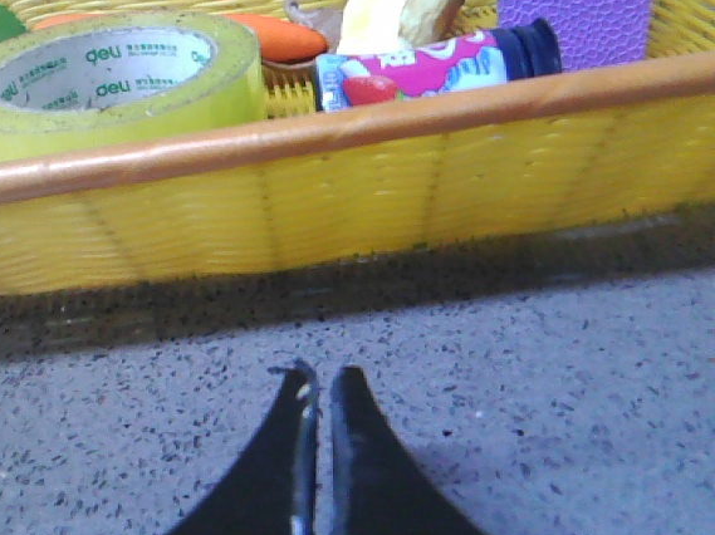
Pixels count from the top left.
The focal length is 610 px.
Query: Can you tell me whether the orange carrot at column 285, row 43 or the yellow basket at column 596, row 145 is closer to the gripper's fingertips?
Result: the yellow basket
Query: Taking the yellow tape as reference, does the yellow basket at column 596, row 145 lie to the right or left of it in the picture?
Result: right
Query: Toward the yellow tape: does the yellow basket at column 596, row 145 go closer to the camera or farther from the camera?
Result: farther
Query: For the gripper to reach the yellow tape, is the correct image-space direction down or up?
Result: up
